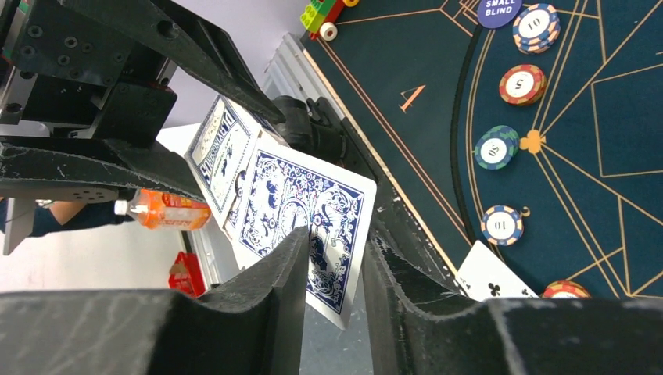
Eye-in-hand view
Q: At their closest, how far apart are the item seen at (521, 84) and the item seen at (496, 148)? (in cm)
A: 2.2
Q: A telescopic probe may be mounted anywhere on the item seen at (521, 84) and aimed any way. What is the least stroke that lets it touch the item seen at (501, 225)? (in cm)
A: 10.4
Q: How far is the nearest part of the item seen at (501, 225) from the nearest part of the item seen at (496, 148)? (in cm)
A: 3.9
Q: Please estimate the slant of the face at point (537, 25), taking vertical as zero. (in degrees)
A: 88
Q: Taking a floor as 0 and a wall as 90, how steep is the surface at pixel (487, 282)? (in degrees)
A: 9
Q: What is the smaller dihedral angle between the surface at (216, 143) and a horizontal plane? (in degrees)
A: 4
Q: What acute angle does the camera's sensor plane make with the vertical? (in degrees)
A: 43
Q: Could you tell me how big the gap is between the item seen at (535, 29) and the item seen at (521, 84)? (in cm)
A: 1.2
